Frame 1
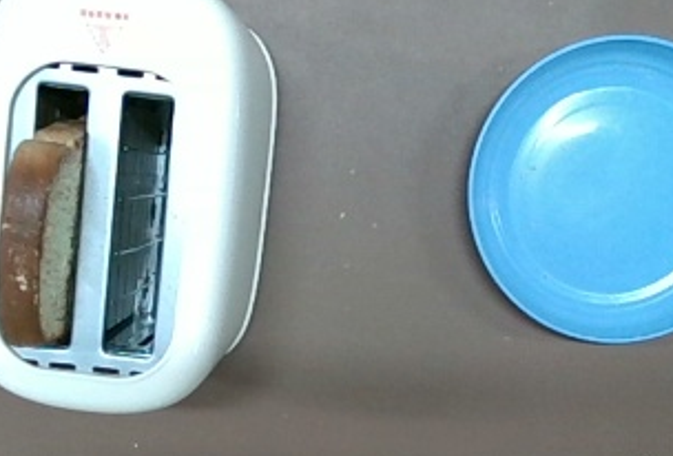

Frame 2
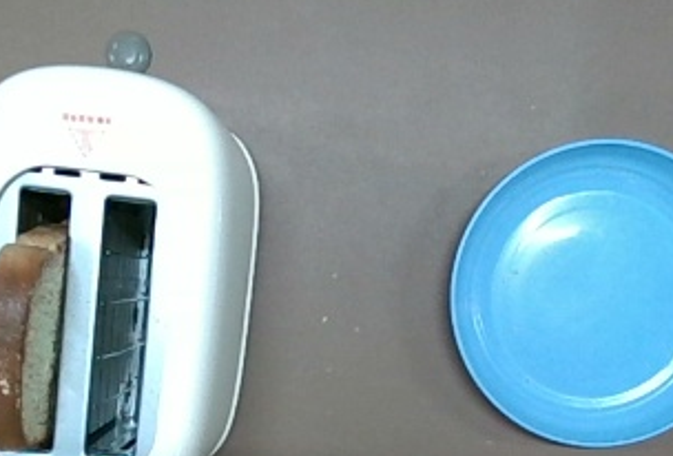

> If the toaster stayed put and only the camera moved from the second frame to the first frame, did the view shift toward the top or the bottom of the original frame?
the bottom
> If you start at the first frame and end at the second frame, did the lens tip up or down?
up
